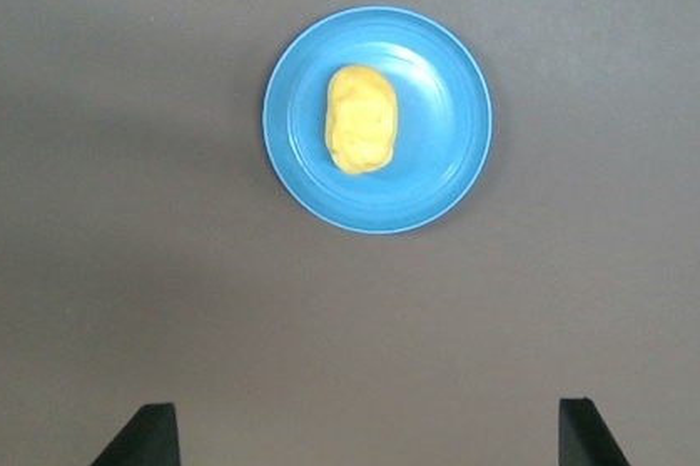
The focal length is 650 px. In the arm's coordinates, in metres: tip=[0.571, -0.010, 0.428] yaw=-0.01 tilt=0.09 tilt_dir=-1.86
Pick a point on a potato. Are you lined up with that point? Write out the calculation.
Potato: at (361, 121)
Where the gripper would land: (405, 149)
Offset right in the picture ≈ -0.033 m
Offset up in the picture ≈ 0.031 m
Picture right, in the arm's axes = (cos(yaw), sin(yaw)) = (cos(-0.01), sin(-0.01)) = (1.000, -0.010)
Picture up, in the arm's axes = (-sin(yaw), cos(yaw)) = (0.010, 1.000)
Move = offset right × picture right + offset up × picture up = -0.033 × (1.000, -0.010) + 0.031 × (0.010, 1.000) = (-0.033, 0.031) m
Target = tip + move = (0.571, -0.010) + (-0.033, 0.031) = (0.538, 0.021) m
Length of the move = √((-0.033)² + 0.031²) = 0.045 m
Lined up (within 0.02 m)? 0.045 ≥ 0.02, so no
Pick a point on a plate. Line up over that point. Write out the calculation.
Plate: at (450, 131)
Where the gripper would land: (405, 149)
Offset right in the picture ≈ 0.040 m
Offset up in the picture ≈ 0.015 m
Picture right, in the arm's axes = (cos(yaw), sin(yaw)) = (cos(-0.01), sin(-0.01)) = (1.000, -0.010)
Picture up, in the arm's axes = (-sin(yaw), cos(yaw)) = (0.010, 1.000)
Move = offset right × picture right + offset up × picture up = 0.040 × (1.000, -0.010) + 0.015 × (0.010, 1.000) = (0.040, 0.015) m
Target = tip + move = (0.571, -0.010) + (0.040, 0.015) = (0.611, 0.005) m
Length of the move = √(0.040² + 0.015²) = 0.043 m
Lined up already (within 0.02 m)? 0.043 ≥ 0.02, so no
